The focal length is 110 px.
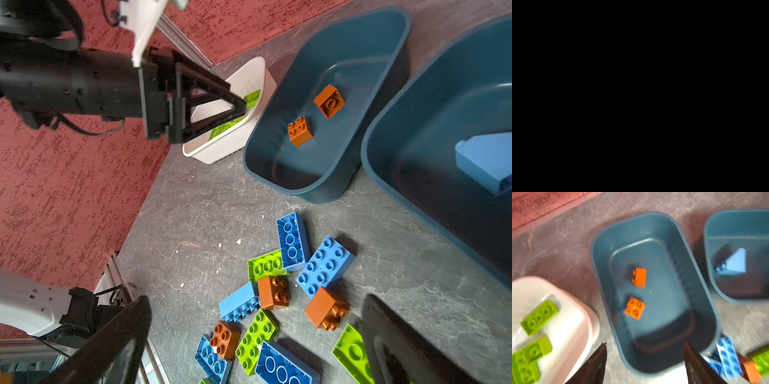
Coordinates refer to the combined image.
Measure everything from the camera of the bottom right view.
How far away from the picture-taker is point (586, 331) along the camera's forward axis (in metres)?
0.23

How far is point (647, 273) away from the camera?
0.796ft

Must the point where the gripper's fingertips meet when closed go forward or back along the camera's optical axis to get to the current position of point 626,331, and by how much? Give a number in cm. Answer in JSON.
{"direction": "forward", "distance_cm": 11.5}

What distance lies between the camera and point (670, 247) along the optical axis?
233mm

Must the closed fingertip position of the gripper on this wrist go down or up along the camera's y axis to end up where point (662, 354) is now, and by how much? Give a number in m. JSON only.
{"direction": "down", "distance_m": 0.065}

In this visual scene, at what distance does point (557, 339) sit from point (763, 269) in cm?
47.4

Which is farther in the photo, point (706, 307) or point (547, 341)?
point (547, 341)

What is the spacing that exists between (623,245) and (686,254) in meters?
0.14

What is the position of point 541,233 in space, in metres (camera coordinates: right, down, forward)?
(-0.233, -0.121, 0.266)

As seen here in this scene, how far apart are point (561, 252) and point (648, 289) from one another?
0.21 meters

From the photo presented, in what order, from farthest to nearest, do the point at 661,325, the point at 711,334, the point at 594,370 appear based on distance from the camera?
the point at 661,325
the point at 711,334
the point at 594,370

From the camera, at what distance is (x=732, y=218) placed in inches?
8.08

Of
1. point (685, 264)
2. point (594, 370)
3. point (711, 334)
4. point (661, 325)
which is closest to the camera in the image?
point (594, 370)

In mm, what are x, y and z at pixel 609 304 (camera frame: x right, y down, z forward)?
(-50, 25, 177)

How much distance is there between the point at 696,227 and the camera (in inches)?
10.25

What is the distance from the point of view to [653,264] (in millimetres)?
245

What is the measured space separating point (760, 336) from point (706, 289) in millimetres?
189

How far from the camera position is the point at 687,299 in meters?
0.23

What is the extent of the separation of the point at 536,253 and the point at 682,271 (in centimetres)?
32.7

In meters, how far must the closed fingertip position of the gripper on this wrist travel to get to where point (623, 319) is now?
0.13

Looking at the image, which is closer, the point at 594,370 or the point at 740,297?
the point at 594,370

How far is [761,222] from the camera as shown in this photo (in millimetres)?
215

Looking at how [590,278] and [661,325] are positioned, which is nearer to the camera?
[661,325]

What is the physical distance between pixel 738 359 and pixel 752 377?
0.03 metres

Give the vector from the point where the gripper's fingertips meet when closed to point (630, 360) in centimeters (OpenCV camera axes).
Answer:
(-1.9, 5.4, 7.3)

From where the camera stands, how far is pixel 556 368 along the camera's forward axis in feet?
0.72

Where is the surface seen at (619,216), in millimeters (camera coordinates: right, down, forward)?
(-50, -165, 268)
